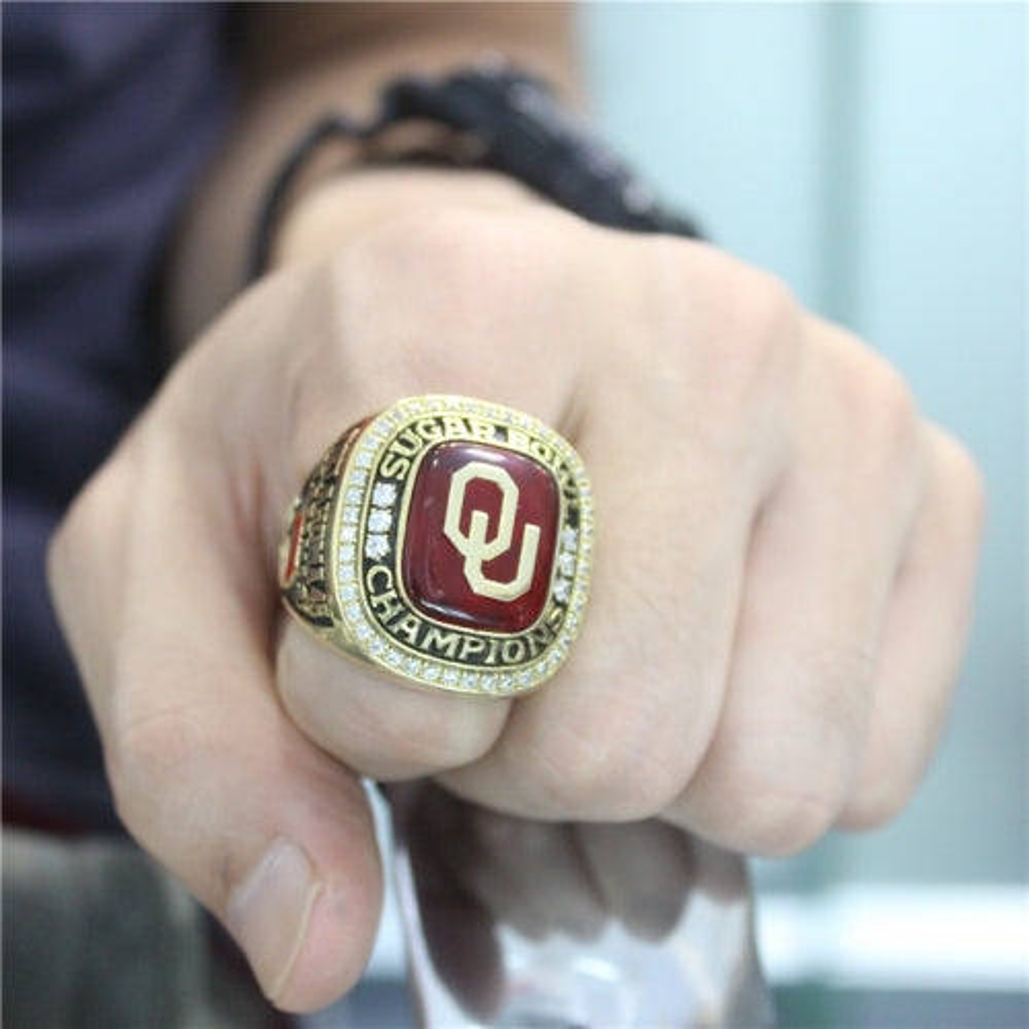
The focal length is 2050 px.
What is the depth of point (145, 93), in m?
0.34
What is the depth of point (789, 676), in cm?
22.0
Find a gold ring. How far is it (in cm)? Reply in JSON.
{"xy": [445, 548], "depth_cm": 20.1}
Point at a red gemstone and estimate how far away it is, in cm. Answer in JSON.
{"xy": [480, 538], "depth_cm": 20.0}
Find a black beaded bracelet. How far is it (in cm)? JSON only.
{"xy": [501, 145], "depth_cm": 29.1}
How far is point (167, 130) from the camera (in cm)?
34.9
